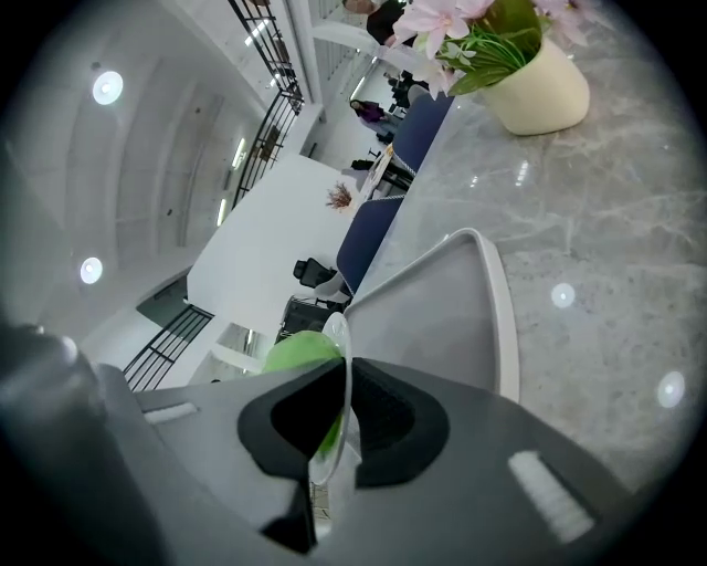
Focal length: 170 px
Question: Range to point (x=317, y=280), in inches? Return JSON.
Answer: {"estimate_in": 111.5}

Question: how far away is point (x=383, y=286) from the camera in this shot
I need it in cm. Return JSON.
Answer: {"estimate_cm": 30.5}

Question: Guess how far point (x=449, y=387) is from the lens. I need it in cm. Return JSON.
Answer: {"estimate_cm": 6.3}

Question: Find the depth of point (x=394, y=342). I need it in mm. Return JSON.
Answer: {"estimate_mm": 231}

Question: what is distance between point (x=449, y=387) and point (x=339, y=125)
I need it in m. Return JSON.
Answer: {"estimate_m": 5.964}

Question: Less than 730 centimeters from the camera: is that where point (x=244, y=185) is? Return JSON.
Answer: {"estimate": true}

